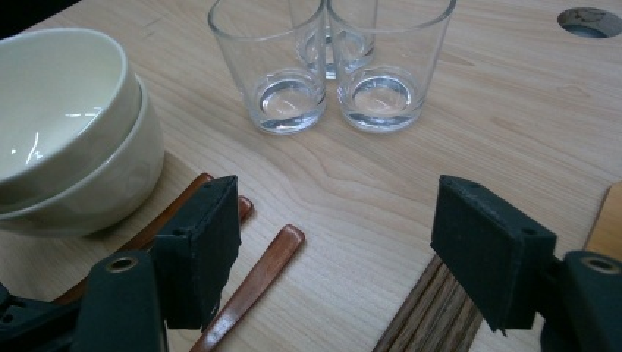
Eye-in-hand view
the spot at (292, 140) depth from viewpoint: 24.2 cm
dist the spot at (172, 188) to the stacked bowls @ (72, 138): 9.0 cm
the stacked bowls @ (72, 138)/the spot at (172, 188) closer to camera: The stacked bowls @ (72, 138)
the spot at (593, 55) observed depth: 25.8 cm
